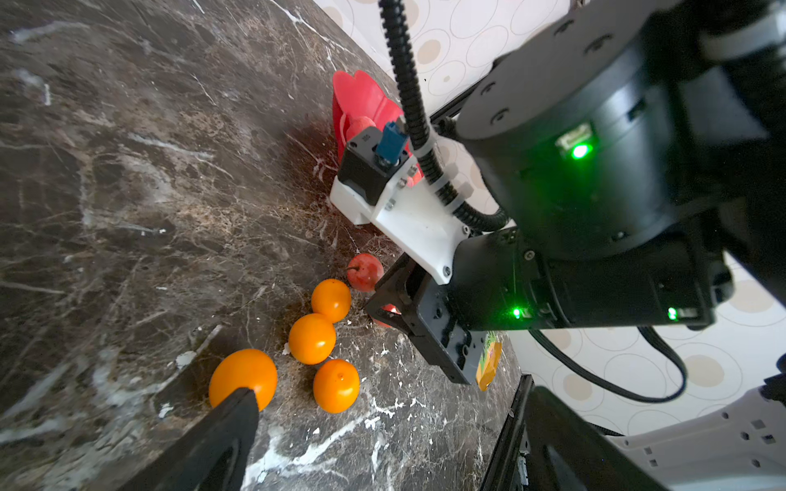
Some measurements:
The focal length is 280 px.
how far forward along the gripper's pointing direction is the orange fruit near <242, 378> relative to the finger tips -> 3.6cm.
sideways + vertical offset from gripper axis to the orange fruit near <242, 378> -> Left 7.6cm and down 3.4cm.
